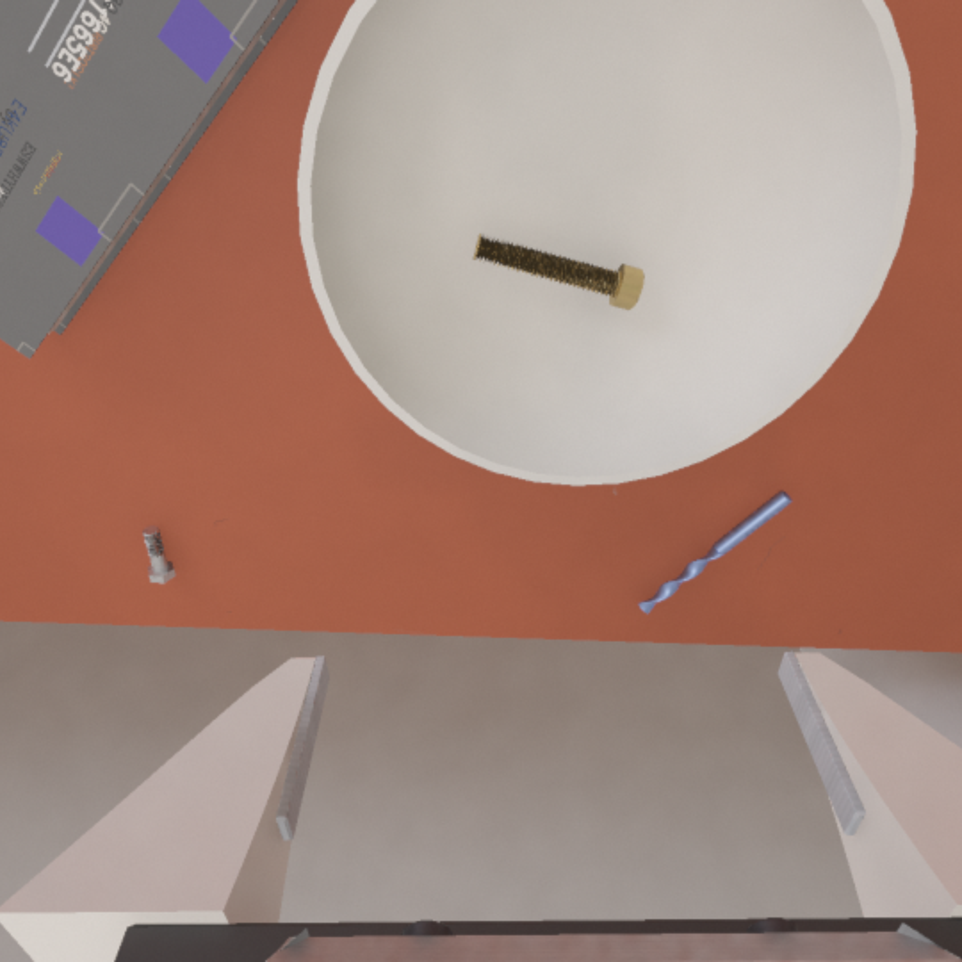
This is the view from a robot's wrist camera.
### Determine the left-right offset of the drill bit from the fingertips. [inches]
Right 3.1 inches.

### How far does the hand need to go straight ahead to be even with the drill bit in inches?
Approx. 5.1 inches.

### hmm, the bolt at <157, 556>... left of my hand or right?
Left.

